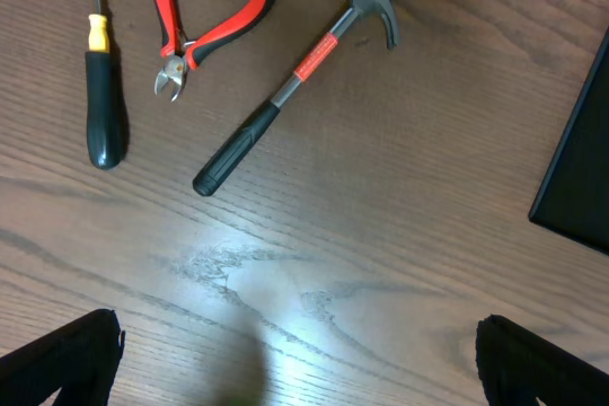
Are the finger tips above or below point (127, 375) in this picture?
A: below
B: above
B: above
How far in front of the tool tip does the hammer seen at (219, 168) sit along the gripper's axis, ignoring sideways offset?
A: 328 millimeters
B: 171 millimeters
B: 171 millimeters
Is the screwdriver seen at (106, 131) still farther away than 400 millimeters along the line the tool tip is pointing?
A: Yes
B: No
B: No
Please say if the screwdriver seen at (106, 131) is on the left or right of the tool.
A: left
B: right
A: left
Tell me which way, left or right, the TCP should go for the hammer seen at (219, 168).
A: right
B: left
B: left
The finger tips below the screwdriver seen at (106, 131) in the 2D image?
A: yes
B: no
A: yes
